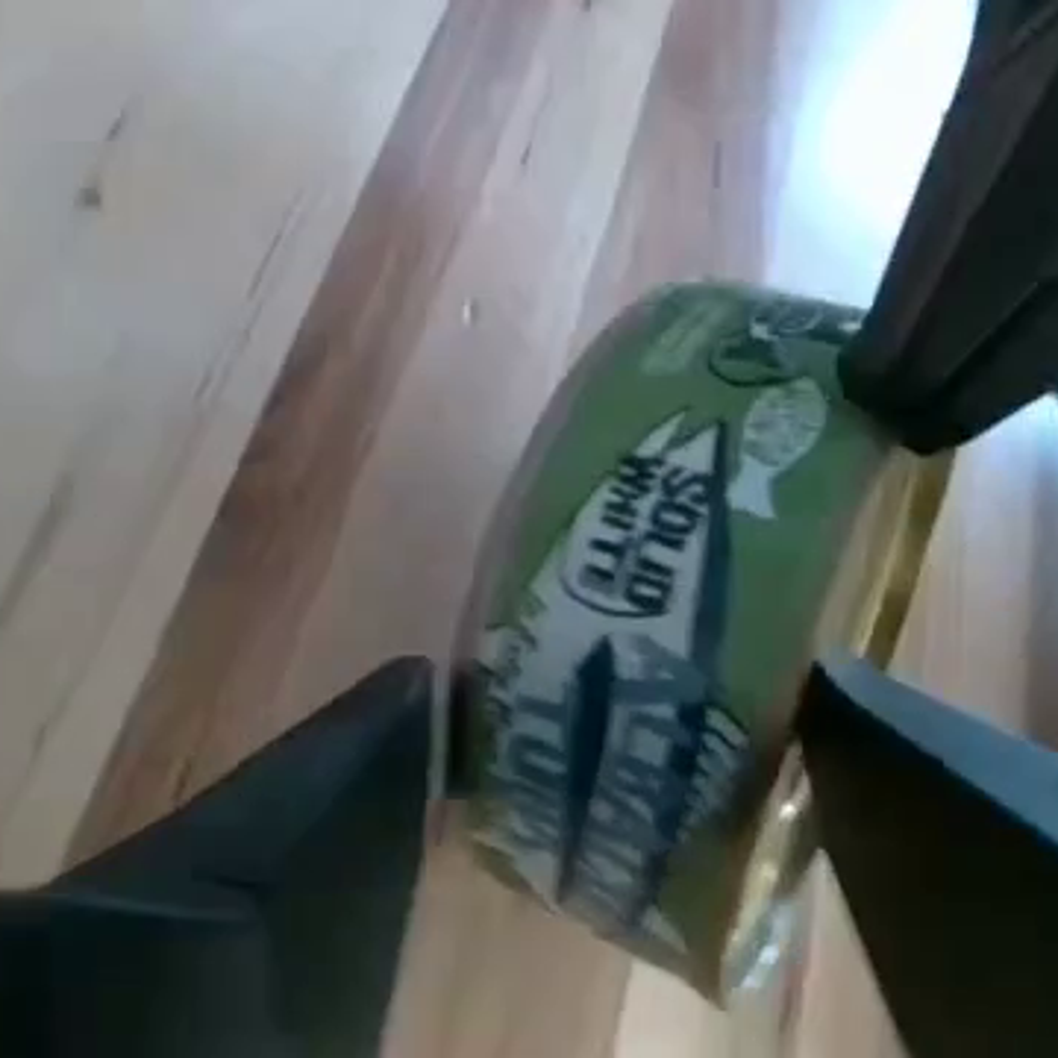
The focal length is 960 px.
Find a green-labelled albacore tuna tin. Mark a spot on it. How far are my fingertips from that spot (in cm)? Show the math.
Where the fingertips would meet: at (631, 690), depth ≈ 10.9 cm
Green-labelled albacore tuna tin: at (706, 459), depth ≈ 8.9 cm
Forward = object depth - fingertip depth = 8.9 - 10.9 = -2.0 cm
Right of the fingertips ≈ 0.5 cm
Down from the fingertips ≈ -2.5 cm
Straight-line distance = sqrt(forward^2 + right^2 + down^2) = sqrt((-2.0)^2 + 0.5^2 + (-2.5)^2) = 3.2 cm
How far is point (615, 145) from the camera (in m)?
0.186
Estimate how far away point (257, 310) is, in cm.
13.1
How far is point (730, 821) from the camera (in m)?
0.087
